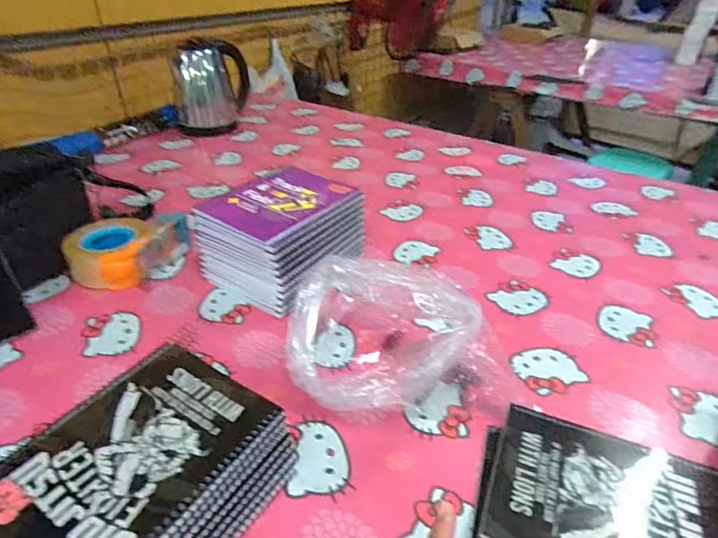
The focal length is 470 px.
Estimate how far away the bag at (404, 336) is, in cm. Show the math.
Opposite edges: (285, 357), (504, 360)
Real size ≈ 24.5 cm
Size in the image = √((504 - 285)² + (360 - 357)²) = 219 px
Distance = focal length × real size / size in the image = 470 × 24.5 / 219 = 52.6 cm
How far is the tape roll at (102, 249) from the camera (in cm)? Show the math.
Opposite edges: (61, 241), (147, 241)
Real size ≈ 12.6 cm
Size in the image = 147 - 61 = 86 px
Distance = focal length × real size / size in the image = 470 × 12.6 / 86 = 68.9 cm
